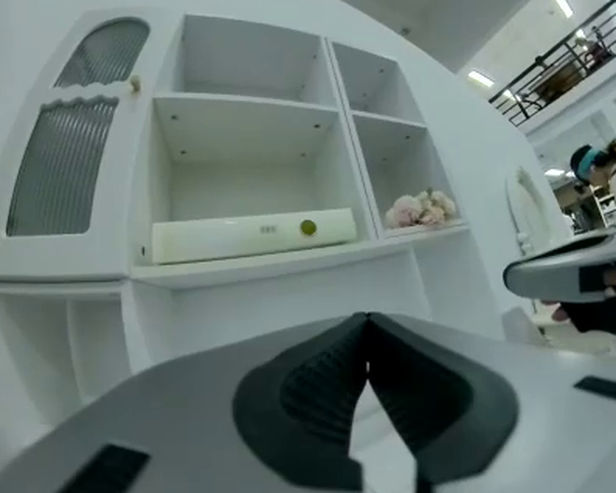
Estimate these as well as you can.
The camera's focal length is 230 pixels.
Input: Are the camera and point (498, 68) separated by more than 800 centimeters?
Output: nope
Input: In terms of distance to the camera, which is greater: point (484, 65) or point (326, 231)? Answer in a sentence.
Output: Point (484, 65) is more distant.
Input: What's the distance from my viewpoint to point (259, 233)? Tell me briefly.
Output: 36.4 centimeters or so.
